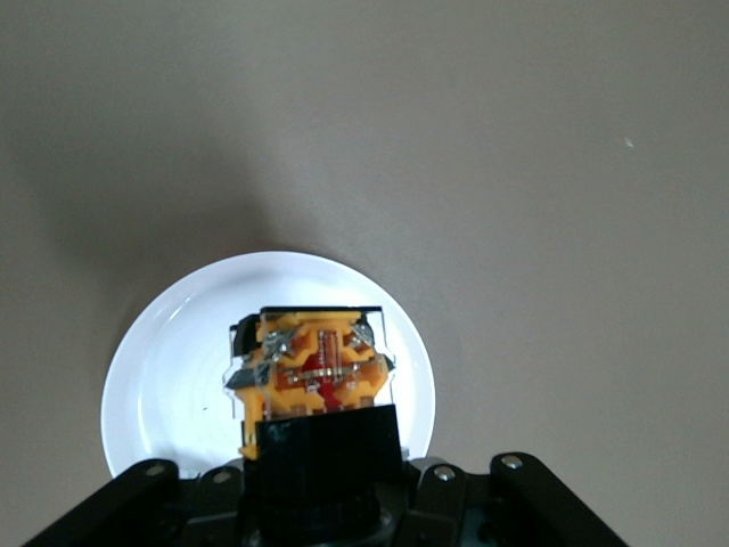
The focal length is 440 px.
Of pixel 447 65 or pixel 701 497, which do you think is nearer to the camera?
pixel 447 65

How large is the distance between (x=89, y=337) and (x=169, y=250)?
6.4cm

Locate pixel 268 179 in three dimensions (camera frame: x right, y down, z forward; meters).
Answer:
(-0.056, -0.054, 0.250)

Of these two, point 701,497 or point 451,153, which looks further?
point 701,497

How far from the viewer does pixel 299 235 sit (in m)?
0.256

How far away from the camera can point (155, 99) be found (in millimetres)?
236

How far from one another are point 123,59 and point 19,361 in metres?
0.171

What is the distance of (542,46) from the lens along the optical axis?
10.79 inches

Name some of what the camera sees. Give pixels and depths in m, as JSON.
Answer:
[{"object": "orange switch", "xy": [319, 370], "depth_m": 0.115}]

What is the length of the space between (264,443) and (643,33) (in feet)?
1.110

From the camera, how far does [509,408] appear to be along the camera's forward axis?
29.3 cm

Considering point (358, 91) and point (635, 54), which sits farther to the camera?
point (635, 54)

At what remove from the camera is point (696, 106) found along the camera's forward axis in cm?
29.9

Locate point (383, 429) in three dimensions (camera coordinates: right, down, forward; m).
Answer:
(0.004, 0.040, 0.115)

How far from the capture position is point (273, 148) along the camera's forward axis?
250 millimetres

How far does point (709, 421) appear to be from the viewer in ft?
1.065

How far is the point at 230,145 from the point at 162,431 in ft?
0.542

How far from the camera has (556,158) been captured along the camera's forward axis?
28.3 cm
